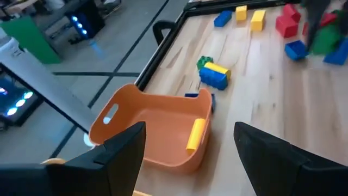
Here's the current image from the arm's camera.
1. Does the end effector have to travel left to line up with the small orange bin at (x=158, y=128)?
yes
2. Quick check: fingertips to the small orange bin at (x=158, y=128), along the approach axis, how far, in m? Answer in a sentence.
The remaining forward travel before the fingers are even with the small orange bin at (x=158, y=128) is 0.233m.
